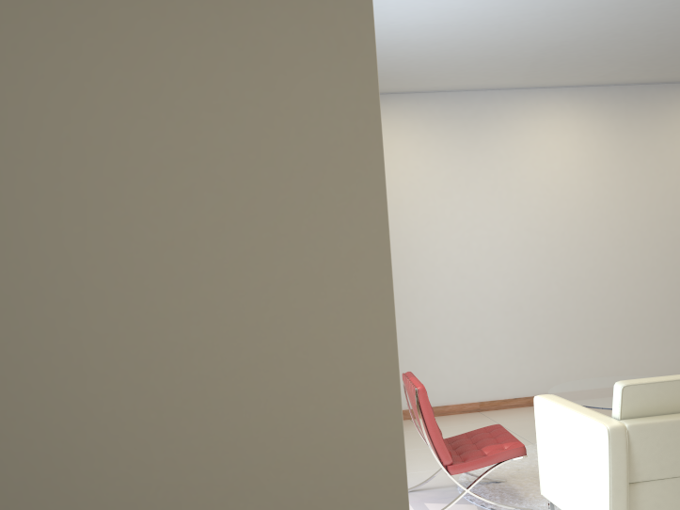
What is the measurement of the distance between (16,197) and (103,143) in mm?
245

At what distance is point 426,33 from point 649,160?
3633 mm

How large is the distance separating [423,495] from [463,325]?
9.40ft

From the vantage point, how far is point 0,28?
6.79ft

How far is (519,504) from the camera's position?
5158 millimetres

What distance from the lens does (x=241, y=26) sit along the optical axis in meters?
2.14

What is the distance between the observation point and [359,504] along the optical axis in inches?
85.4

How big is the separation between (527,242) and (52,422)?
6751 millimetres

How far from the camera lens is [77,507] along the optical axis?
208 centimetres

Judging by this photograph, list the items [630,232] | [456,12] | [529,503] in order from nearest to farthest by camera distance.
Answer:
[529,503]
[456,12]
[630,232]

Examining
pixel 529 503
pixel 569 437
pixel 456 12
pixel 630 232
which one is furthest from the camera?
pixel 630 232

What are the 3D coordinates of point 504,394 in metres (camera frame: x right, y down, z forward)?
(1.64, 1.39, 8.24)

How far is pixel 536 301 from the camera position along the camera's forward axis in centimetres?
829

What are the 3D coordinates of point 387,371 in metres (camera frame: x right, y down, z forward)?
(0.13, 0.30, 2.18)

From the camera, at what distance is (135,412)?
2100mm

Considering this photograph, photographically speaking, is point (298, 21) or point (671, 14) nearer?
point (298, 21)

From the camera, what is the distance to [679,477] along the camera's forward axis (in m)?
3.98

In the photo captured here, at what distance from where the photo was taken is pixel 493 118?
27.1ft

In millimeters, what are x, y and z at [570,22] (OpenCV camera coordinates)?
(1664, -1682, 5915)

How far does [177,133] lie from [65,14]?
397 millimetres

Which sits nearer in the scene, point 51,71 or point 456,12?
point 51,71

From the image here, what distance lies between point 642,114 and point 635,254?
1455 millimetres
